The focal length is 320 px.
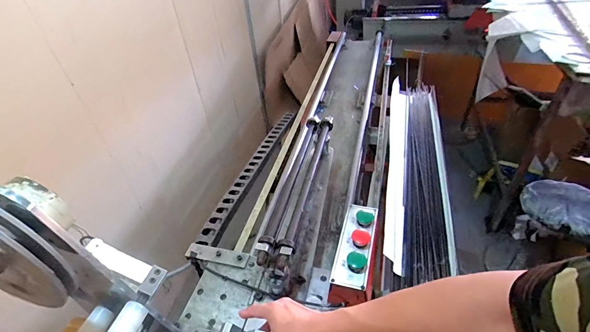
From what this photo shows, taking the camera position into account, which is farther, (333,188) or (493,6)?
(493,6)

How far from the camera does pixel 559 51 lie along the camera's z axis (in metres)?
1.176

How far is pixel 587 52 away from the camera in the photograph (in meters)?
1.124

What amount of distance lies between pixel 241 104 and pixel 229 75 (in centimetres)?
17.4

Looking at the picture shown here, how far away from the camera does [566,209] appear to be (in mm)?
1244

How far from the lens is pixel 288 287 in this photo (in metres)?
0.701

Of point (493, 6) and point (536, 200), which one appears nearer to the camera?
point (536, 200)

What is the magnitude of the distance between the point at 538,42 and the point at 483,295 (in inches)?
53.31

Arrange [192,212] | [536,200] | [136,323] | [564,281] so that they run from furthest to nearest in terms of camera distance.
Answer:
[192,212], [536,200], [136,323], [564,281]

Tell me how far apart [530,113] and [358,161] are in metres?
1.660

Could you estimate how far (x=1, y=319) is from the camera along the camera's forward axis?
0.773 meters

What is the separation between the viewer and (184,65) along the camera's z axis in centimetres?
147.6

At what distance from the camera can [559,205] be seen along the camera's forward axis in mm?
1259

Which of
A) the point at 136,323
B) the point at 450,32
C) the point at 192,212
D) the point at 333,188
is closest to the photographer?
the point at 136,323

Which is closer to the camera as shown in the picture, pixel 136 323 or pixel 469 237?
pixel 136 323

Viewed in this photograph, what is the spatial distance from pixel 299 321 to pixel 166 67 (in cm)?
131.5

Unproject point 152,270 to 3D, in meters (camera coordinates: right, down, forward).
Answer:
(-0.228, 0.167, 0.498)

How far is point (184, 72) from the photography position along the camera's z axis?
4.880 feet

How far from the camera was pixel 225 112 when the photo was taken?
174.4cm

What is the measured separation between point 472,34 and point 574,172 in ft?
4.513

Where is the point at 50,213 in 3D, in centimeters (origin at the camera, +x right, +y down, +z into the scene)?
(-33.6, 6.6, 42.4)

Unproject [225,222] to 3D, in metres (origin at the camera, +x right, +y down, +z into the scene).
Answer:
(-0.203, 0.163, 0.920)

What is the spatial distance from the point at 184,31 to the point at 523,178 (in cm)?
179.5
